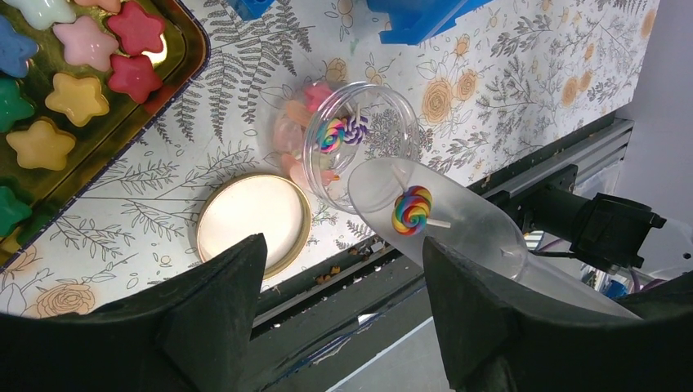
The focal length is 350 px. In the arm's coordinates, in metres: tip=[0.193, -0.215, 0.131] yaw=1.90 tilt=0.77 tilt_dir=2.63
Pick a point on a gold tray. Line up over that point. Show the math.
Gold tray: at (183, 58)
Spot straight below the gripper: (242, 173)
Offset right in the image: about -0.027 m
Offset up in the image: about 0.073 m
Image right, in the arm's axes = (cos(yaw), sin(yaw)) = (cos(1.90), sin(1.90)) = (-0.323, 0.946)
Image up, in the arm's axes = (-sin(yaw), cos(yaw)) = (-0.946, -0.323)
Move = offset right * image right + offset up * image up = -0.027 * (-0.323, 0.946) + 0.073 * (-0.946, -0.323) = (-0.060, -0.049) m
Target = tip + move = (0.193, -0.215) + (-0.060, -0.049) = (0.133, -0.264) m
Length of the move = sqrt((-0.060)^2 + (-0.049)^2) = 0.077 m
Already lined up (within 0.02 m)? 0.077 >= 0.02, so no
